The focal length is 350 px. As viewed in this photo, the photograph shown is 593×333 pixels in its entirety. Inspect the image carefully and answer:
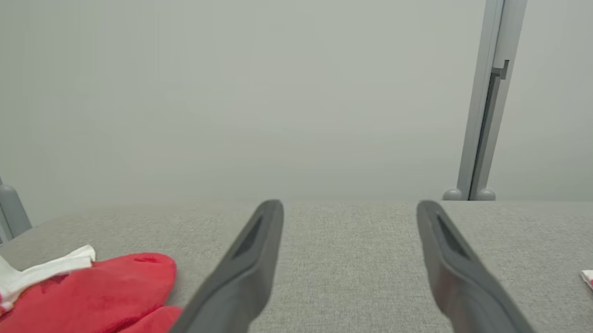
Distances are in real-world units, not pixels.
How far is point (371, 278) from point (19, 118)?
788 mm

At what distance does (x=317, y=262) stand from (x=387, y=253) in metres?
0.065

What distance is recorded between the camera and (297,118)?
2.223 ft

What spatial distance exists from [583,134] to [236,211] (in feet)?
2.153

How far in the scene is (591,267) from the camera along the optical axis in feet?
0.850

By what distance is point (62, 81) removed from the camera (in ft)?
2.363

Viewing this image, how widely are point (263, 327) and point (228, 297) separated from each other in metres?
0.192

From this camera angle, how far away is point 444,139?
64.6 centimetres

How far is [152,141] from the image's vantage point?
742 mm

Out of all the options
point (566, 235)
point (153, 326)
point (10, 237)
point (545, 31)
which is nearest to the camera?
point (153, 326)

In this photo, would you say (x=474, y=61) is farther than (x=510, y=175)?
No

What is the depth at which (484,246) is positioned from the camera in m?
0.303

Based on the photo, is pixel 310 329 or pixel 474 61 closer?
pixel 310 329

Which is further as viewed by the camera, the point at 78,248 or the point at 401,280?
the point at 78,248

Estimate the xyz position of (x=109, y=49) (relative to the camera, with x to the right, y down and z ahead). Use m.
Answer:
(-0.321, -0.204, 0.683)

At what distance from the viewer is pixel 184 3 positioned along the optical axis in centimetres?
63.2

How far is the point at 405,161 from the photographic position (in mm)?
676

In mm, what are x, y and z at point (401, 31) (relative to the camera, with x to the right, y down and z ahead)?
(179, -230, 588)

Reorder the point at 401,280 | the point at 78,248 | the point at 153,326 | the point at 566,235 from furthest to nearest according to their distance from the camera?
the point at 78,248, the point at 566,235, the point at 401,280, the point at 153,326

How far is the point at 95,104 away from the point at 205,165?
0.735 ft

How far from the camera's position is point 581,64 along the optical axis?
55.3 centimetres

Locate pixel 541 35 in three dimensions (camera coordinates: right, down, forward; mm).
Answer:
(419, -230, 550)

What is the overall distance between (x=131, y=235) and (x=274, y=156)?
1.176 feet
